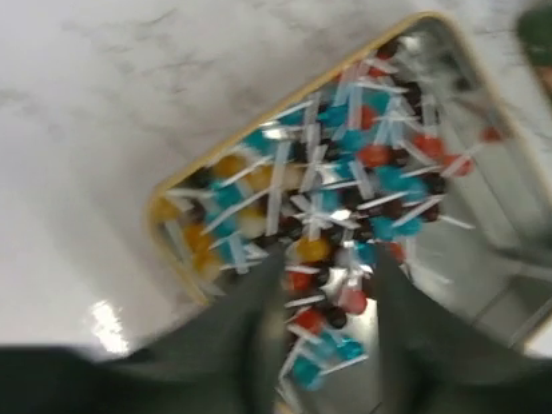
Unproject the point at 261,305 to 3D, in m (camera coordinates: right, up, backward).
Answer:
(-0.002, -0.018, -0.098)

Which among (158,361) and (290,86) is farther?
(290,86)

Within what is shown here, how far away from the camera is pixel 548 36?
0.299 m

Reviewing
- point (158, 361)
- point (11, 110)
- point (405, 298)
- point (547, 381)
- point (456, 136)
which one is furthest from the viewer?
point (456, 136)

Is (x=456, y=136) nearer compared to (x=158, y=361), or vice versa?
(x=158, y=361)

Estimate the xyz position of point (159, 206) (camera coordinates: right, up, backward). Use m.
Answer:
(-0.056, 0.001, -0.266)

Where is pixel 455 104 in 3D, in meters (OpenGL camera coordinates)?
(0.106, 0.061, -0.300)

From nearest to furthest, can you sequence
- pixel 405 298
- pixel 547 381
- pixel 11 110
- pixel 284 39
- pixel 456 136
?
pixel 547 381, pixel 405 298, pixel 11 110, pixel 284 39, pixel 456 136

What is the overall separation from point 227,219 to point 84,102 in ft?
0.304

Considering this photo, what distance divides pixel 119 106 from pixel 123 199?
0.048m

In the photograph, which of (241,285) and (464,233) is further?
(464,233)

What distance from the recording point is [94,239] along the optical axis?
0.278 meters

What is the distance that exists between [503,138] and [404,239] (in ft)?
0.264

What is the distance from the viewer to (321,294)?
0.292 m

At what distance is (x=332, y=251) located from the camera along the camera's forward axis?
0.961ft

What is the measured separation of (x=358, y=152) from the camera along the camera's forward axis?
29.0cm

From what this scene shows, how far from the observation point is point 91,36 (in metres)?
0.271

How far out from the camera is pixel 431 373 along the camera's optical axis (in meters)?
0.060

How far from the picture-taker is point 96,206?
0.277 m

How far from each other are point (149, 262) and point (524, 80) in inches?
10.28

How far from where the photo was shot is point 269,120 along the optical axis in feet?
0.899

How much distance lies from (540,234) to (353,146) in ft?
0.431

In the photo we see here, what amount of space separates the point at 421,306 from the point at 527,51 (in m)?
0.292
